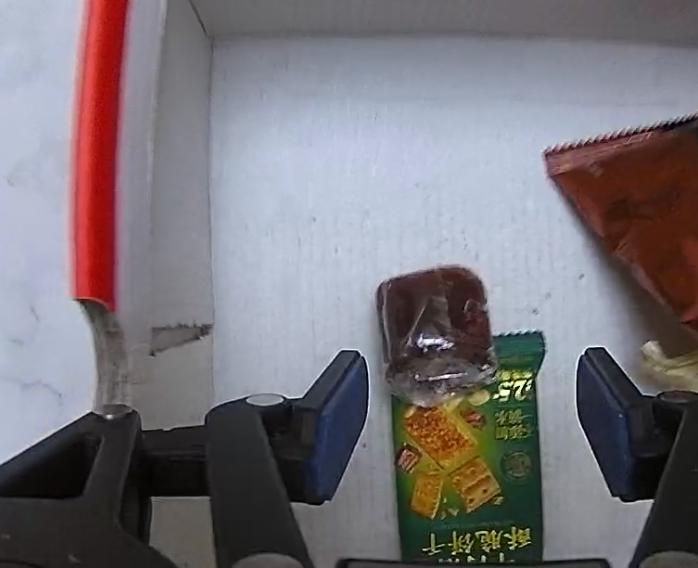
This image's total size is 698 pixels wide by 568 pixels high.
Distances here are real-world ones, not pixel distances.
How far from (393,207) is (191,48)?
8.4 cm

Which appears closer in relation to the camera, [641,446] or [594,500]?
[641,446]

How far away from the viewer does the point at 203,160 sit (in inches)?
8.77

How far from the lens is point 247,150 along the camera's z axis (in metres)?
0.231

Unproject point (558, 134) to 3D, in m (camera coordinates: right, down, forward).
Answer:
(0.072, -0.052, 0.230)

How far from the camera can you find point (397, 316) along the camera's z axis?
20.4cm

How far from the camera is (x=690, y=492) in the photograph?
0.072m

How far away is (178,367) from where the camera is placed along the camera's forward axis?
0.597 ft

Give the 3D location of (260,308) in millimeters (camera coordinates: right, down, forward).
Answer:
(-29, 8, 230)

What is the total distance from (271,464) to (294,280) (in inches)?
5.61

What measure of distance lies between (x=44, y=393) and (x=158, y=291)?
0.100 m

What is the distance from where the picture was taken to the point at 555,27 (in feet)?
0.723

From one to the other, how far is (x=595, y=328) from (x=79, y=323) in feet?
0.593

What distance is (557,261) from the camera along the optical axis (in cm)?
23.0

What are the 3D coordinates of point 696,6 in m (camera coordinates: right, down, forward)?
(0.114, -0.092, 0.196)

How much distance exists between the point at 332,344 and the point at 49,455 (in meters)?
0.144

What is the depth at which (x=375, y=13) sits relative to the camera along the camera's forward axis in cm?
21.3

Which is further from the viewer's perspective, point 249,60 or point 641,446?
point 249,60

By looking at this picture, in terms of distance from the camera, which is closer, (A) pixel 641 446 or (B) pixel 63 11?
(A) pixel 641 446

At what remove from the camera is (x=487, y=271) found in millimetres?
230

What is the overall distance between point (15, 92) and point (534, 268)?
0.661 ft
